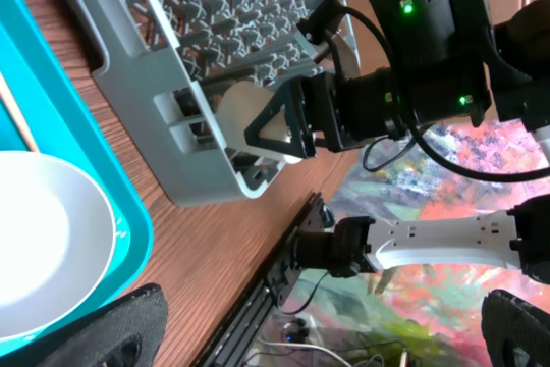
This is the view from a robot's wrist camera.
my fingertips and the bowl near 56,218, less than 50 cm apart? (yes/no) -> yes
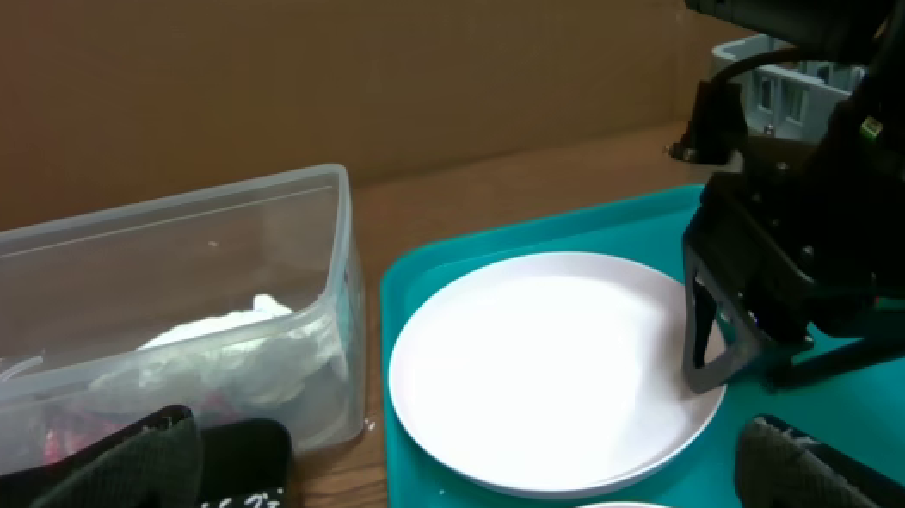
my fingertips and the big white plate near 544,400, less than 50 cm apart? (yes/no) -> yes
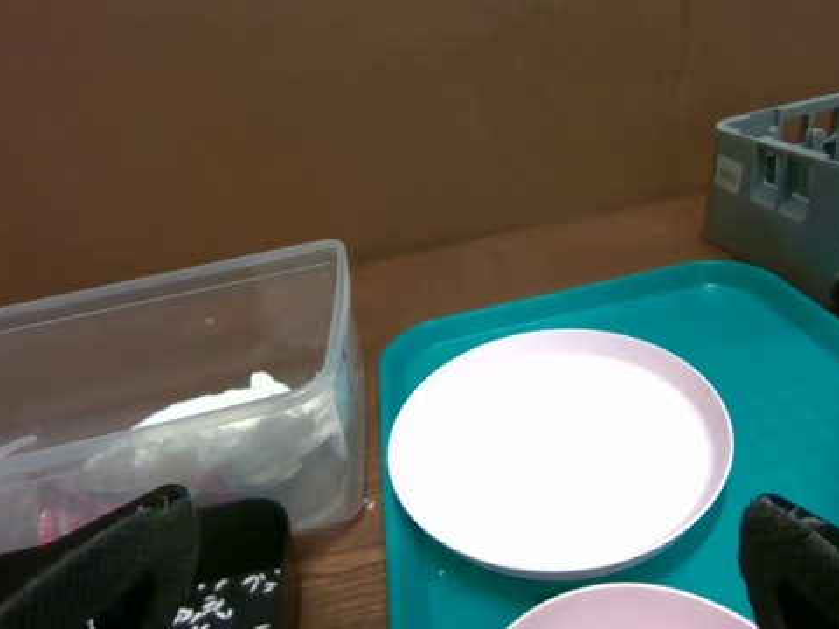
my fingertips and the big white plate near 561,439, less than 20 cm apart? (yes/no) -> no
